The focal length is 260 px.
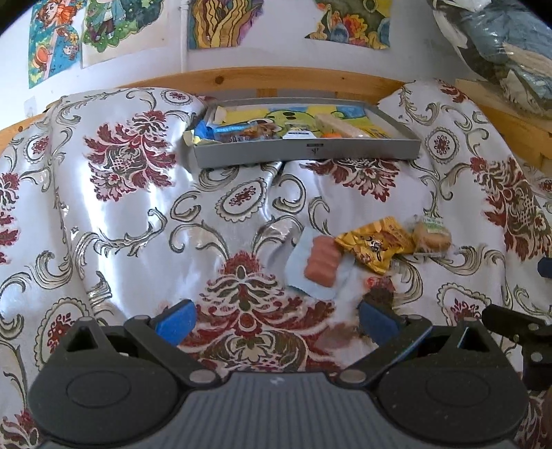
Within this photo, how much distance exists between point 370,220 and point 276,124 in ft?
0.92

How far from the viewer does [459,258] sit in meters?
0.24

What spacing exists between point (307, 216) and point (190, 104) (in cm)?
33.7

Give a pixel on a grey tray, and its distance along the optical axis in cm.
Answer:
(306, 150), 34.2 cm

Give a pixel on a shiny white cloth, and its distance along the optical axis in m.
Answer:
(114,221), 0.254 m

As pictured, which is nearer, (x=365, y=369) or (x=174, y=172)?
(x=365, y=369)

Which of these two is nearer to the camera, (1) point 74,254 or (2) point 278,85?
(1) point 74,254

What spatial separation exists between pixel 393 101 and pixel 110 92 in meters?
0.58

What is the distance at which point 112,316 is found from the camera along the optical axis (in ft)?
0.51

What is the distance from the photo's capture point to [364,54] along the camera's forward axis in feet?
1.72

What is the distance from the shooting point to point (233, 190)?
32.9 centimetres

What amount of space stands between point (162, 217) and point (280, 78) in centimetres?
42.3

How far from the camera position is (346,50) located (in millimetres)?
520

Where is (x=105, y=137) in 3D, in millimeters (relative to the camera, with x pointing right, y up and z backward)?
(-266, 157, -303)

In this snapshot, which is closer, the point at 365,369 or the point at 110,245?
the point at 365,369

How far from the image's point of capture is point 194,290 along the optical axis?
23.2cm

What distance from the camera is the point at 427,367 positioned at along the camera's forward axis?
0.05 meters

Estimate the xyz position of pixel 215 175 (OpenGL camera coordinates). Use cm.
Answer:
(-9.0, 9.2, -35.3)

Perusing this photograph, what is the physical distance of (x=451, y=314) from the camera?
0.623 ft

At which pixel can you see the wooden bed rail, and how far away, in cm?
(276, 78), 49.7 cm
